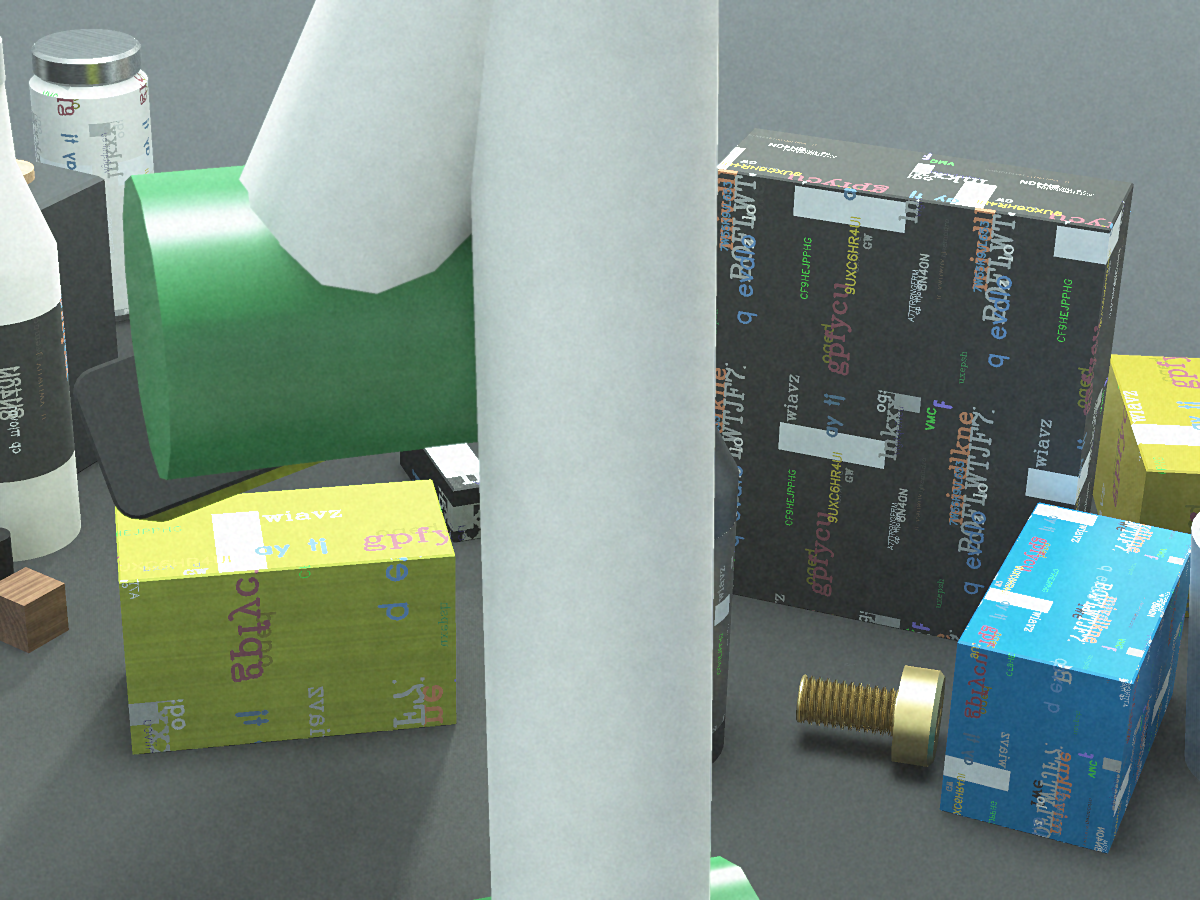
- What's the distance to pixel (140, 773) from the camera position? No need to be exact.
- I'd estimate 0.92 m.
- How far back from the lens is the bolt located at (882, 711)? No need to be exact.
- It's 0.93 m away.
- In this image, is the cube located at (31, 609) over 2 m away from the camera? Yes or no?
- No
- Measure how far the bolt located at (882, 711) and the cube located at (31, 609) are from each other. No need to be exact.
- About 0.35 m apart.
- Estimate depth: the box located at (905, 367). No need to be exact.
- Its depth is about 0.98 m.
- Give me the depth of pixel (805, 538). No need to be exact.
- Looks like 1.03 m.
